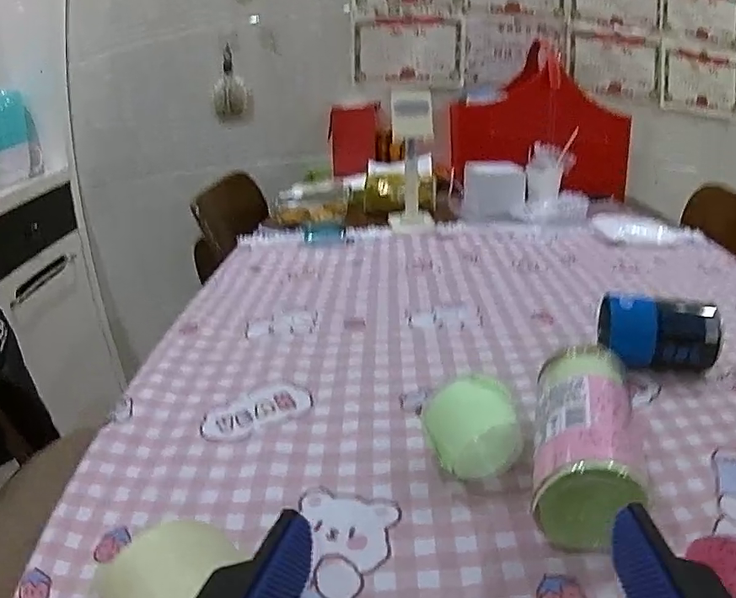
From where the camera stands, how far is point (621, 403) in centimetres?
28.6

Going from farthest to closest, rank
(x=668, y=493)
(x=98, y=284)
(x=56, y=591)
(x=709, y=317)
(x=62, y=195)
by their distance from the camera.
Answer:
(x=98, y=284) → (x=62, y=195) → (x=709, y=317) → (x=668, y=493) → (x=56, y=591)

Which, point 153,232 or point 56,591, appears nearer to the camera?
point 56,591

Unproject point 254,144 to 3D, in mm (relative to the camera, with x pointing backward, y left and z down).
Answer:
(-1329, 311, -416)

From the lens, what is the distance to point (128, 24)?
46.81 inches

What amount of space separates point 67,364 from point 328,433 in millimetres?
1255

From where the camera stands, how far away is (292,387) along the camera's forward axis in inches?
17.51

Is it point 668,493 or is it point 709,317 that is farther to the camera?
point 709,317

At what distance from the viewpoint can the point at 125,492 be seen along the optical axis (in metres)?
0.333

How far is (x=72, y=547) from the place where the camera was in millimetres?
283

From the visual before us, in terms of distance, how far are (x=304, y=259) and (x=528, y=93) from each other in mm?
651

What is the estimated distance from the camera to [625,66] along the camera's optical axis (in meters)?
1.184

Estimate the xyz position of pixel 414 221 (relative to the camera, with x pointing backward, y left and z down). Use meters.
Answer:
(-0.878, -0.076, -0.132)

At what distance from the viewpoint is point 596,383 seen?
11.85 inches

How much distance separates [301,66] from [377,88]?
0.205 m

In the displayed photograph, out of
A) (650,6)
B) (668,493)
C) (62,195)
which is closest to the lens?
(668,493)

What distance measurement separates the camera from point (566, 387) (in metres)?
0.306

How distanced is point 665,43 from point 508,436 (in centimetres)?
136.8

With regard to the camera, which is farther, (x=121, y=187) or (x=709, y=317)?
(x=121, y=187)

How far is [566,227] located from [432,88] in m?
0.606

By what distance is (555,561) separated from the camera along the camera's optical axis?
9.96 inches

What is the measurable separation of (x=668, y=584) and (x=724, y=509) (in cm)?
27.7

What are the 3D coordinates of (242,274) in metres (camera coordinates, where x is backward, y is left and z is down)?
(-0.718, 0.177, -0.038)
